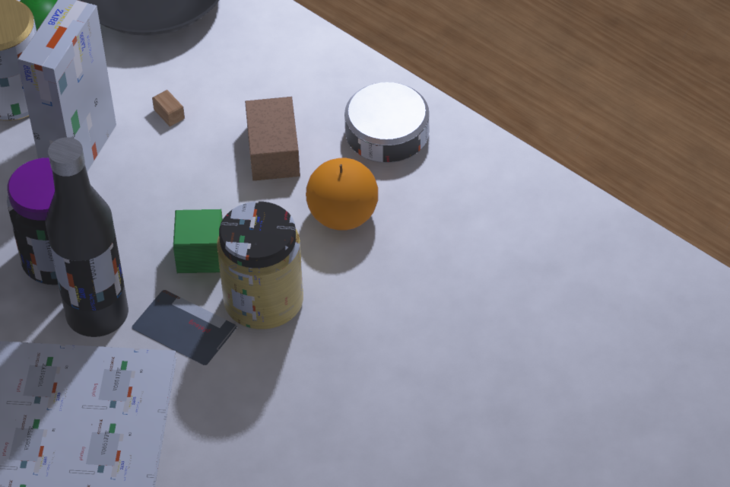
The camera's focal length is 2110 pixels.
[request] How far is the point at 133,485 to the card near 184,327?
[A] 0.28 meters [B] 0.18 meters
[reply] B
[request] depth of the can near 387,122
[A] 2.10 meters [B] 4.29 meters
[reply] A
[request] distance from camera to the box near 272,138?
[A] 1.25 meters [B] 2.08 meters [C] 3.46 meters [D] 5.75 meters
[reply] B
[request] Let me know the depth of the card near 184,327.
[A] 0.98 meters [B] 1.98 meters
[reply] B
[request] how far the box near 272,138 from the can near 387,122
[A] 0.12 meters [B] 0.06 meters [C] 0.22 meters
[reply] A
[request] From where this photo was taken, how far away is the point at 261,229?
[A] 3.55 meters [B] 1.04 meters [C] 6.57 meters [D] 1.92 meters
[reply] D
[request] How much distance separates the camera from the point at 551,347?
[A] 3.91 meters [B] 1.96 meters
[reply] B
